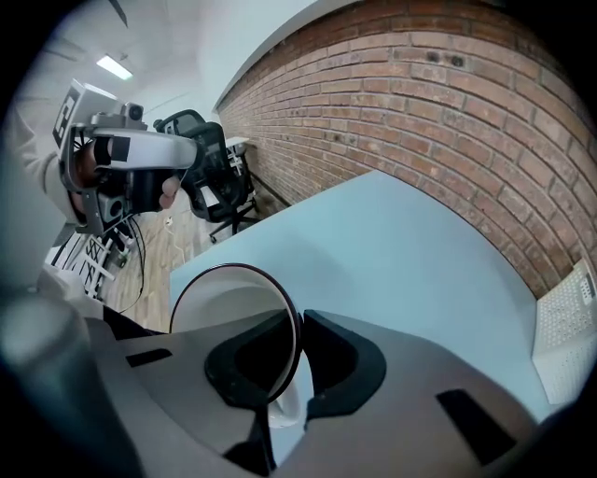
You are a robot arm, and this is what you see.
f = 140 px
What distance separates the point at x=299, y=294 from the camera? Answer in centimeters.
around 24.6 cm

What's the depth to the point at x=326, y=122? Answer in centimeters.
around 57.8 cm

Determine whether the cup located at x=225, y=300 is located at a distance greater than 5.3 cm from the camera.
yes

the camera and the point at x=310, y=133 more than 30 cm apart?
yes

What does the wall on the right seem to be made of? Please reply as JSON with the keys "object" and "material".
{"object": "wall", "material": "brick"}

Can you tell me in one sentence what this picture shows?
A gripper with black fingertips is at a white cup with a dark rim over a pale blue table, while a hand holds another device off to the left.

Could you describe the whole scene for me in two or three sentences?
This is a fisheye view of an indoor room, with a gripper in the foreground reaching over a light blue tabletop to a white, dark-rimmed cup. A brick wall runs behind the table, and a white perforated object sits at the right edge. On the left, a person's hand holds a grey and black device, with a black office chair and a wood-look floor beyond it.

